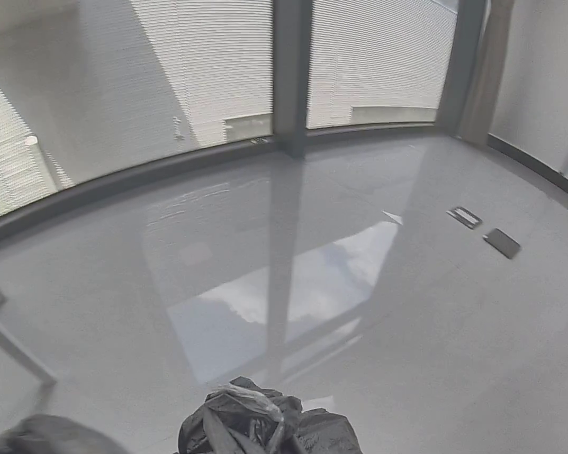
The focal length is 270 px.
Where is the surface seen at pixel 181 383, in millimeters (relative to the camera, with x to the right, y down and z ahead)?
(-185, 277, 420)

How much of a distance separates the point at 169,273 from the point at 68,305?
274 millimetres

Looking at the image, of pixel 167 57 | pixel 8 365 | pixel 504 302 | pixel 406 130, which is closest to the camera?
pixel 8 365

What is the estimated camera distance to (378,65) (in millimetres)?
1439

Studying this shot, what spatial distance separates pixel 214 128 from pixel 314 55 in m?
0.569

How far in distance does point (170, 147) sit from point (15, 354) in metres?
0.939

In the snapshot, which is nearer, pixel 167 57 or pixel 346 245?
pixel 346 245

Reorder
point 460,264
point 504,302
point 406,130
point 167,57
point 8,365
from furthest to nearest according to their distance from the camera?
1. point 406,130
2. point 167,57
3. point 460,264
4. point 504,302
5. point 8,365

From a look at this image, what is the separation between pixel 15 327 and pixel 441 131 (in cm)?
260.3

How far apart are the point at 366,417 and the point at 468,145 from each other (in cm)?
212.9

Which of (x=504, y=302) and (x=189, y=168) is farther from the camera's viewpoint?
(x=189, y=168)

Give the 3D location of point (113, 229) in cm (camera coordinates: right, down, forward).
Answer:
(-53.8, -1.1, 78.3)

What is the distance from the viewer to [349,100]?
4.780 feet

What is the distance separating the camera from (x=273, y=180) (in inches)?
42.17

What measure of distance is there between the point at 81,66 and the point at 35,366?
0.926 meters

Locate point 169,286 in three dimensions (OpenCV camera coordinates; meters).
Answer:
(-0.274, 0.136, 0.609)

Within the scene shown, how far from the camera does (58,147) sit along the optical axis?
803mm

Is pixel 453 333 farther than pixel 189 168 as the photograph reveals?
No

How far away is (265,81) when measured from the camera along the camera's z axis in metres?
1.176

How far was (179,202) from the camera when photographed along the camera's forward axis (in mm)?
914

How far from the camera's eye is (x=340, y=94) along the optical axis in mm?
1400

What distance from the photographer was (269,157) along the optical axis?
1250mm

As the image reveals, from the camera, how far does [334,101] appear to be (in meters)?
1.400
